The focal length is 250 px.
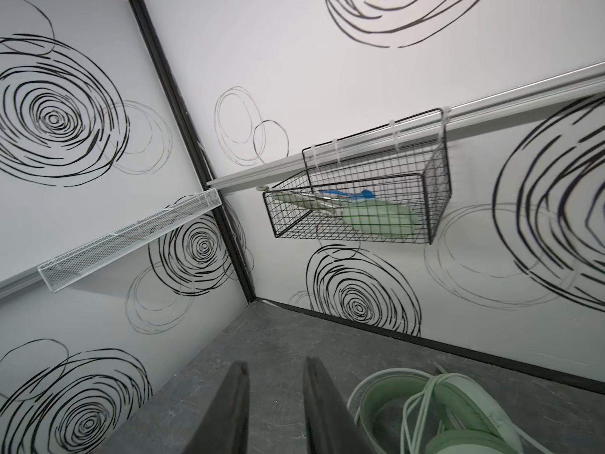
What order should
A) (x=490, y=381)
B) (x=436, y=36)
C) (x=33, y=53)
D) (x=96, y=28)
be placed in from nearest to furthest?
(x=436, y=36) < (x=490, y=381) < (x=33, y=53) < (x=96, y=28)

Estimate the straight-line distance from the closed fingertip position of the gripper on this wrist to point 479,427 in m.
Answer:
0.370

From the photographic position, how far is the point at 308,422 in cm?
8.5

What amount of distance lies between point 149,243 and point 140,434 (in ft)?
1.407

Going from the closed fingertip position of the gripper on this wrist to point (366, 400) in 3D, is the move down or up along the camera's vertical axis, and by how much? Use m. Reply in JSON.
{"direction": "down", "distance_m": 0.223}

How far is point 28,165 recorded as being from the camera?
49.7cm

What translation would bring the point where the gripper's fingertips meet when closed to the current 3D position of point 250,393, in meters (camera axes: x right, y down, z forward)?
(-0.107, 0.299, 0.465)

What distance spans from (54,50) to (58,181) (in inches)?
11.53

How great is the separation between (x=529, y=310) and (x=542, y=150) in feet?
0.832

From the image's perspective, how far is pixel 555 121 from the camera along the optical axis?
36.9cm

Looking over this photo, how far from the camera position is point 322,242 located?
27.53 inches

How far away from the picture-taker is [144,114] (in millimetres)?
691

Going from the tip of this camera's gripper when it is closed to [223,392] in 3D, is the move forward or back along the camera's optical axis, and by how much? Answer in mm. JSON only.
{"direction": "back", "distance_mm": 21}

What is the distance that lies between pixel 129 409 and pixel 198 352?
220mm

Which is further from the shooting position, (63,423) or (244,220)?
(244,220)

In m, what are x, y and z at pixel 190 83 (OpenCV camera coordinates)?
(-0.335, -0.397, 0.713)

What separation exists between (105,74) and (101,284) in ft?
1.711

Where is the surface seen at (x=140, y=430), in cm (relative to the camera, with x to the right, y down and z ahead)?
(-36.9, 43.3, 53.7)

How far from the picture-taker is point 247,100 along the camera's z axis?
0.627m

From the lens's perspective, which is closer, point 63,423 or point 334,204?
point 334,204

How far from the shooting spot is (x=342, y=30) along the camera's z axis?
450 millimetres

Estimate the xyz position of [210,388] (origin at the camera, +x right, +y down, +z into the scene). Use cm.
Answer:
(-22.7, 36.9, 59.6)

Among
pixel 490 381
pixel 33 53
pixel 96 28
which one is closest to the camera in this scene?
pixel 490 381

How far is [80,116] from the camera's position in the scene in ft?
1.880

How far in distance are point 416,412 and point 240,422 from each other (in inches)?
15.69

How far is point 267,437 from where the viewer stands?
18.32 inches

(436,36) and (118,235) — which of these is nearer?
(436,36)
